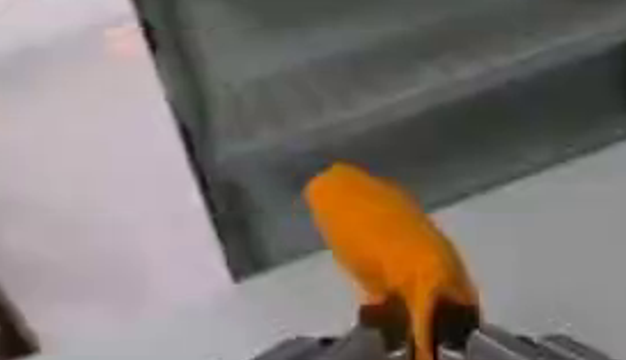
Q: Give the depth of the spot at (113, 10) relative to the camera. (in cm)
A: 164.8cm
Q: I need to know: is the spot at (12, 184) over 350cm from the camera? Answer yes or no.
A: no
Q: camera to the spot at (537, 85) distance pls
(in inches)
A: 62.4in
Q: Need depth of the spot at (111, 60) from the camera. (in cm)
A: 168.8cm
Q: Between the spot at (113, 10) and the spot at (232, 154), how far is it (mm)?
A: 635mm
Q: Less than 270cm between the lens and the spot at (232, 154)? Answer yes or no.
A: yes
